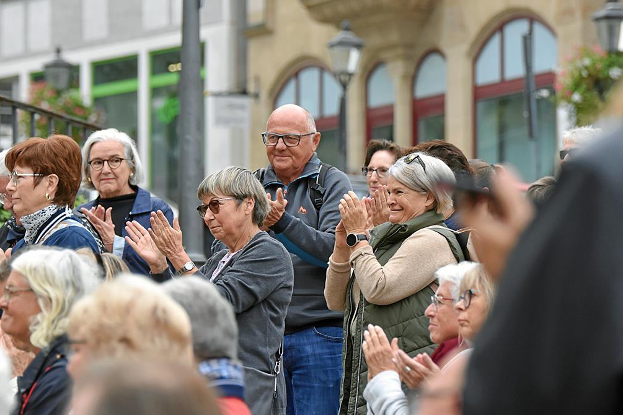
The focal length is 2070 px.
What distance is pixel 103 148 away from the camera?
1215 centimetres

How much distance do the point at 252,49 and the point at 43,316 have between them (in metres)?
42.1

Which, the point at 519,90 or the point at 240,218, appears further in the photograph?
the point at 519,90

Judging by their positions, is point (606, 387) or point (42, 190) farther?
point (42, 190)

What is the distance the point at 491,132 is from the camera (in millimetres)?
40801

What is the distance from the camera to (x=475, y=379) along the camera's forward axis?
2923 millimetres

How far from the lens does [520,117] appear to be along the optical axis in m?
39.6

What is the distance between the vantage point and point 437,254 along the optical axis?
941 centimetres

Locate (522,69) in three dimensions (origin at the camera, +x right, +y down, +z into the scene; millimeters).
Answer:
(4022, -2636, 39438)

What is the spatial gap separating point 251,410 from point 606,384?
22.5 feet

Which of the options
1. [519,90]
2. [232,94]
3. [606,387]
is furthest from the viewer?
[519,90]

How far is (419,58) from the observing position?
42.8 meters

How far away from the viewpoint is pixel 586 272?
272cm

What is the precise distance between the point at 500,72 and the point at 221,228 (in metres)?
30.7

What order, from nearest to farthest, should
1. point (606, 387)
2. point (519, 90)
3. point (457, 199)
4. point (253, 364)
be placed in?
1. point (606, 387)
2. point (457, 199)
3. point (253, 364)
4. point (519, 90)

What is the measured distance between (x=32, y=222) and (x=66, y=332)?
353 centimetres

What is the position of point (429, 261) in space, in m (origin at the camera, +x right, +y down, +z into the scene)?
(0.54, 0.24, 9.37)

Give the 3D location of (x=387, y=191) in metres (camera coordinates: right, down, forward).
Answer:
(0.38, -0.08, 10.53)

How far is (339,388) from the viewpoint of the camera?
1076 centimetres

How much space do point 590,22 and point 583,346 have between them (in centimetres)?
3425

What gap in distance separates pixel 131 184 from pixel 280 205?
2.18m

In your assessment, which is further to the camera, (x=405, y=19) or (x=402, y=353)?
(x=405, y=19)

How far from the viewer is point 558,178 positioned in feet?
9.57
